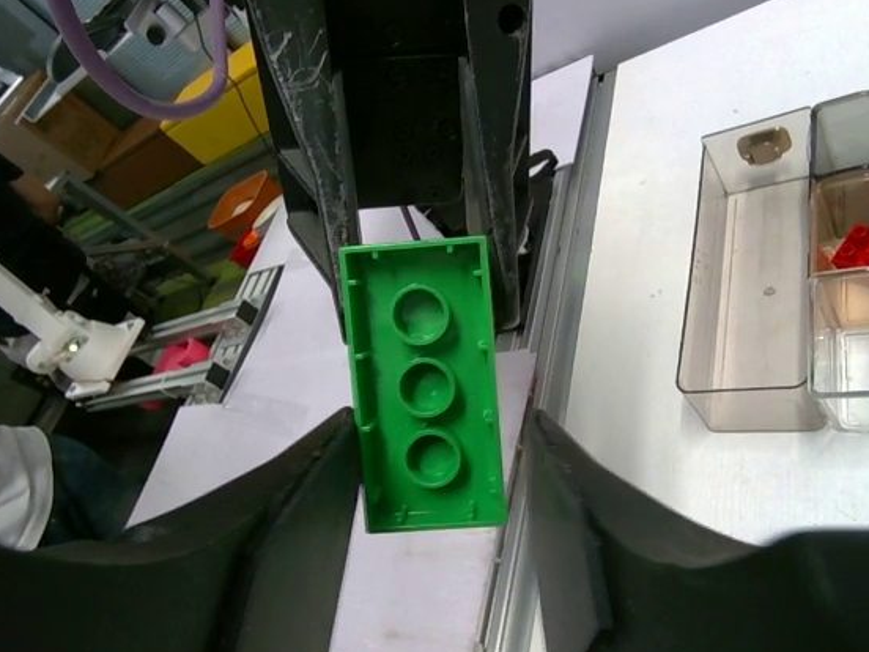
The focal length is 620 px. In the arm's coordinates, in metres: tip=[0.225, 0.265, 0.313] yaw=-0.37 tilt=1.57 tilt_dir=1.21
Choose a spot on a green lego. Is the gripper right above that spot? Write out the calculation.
Green lego: at (424, 386)
Where the gripper would land: (445, 423)
Error right in the picture ≈ 0.003 m
Error up in the picture ≈ 0.000 m
Picture right, in the arm's axes = (cos(yaw), sin(yaw)) = (cos(-0.37), sin(-0.37)) = (0.932, -0.362)
Picture up, in the arm's axes = (-sin(yaw), cos(yaw)) = (0.362, 0.932)
Move = error right · picture right + error up · picture up = 0.003 · (0.932, -0.362) + 0.000 · (0.362, 0.932) = (0.003, -0.001) m
Goal = tip + move = (0.225, 0.265) + (0.003, -0.001) = (0.228, 0.264) m
Length of the move = √(0.003² + (-0.001)²) = 0.003 m
Lined up (within 0.02 m)? 0.003 < 0.02, so yes
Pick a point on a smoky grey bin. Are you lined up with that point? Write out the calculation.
Smoky grey bin: at (748, 268)
Where the gripper would land: (445, 423)
Error right in the picture ≈ 0.076 m
Error up in the picture ≈ 0.273 m
Picture right, in the arm's axes = (cos(yaw), sin(yaw)) = (cos(-0.37), sin(-0.37)) = (0.932, -0.362)
Picture up, in the arm's axes = (-sin(yaw), cos(yaw)) = (0.362, 0.932)
Move = error right · picture right + error up · picture up = 0.076 · (0.932, -0.362) + 0.273 · (0.362, 0.932) = (0.170, 0.227) m
Goal = tip + move = (0.225, 0.265) + (0.170, 0.227) = (0.395, 0.492) m
Length of the move = √(0.170² + 0.227²) = 0.284 m
Lined up (within 0.02 m)? 0.284 ≥ 0.02, so no
